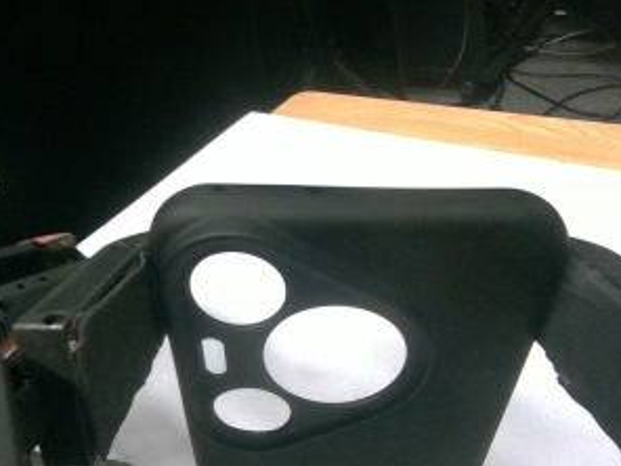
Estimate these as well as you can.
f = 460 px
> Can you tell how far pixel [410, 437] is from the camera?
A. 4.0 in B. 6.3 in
A.
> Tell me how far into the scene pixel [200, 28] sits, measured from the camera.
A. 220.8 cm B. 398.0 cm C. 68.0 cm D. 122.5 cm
D.
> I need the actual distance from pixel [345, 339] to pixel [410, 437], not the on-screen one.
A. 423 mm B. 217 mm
B.
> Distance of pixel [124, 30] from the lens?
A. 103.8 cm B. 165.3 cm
A.
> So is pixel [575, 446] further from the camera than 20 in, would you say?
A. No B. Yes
A.
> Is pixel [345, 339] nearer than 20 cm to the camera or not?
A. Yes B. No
B.
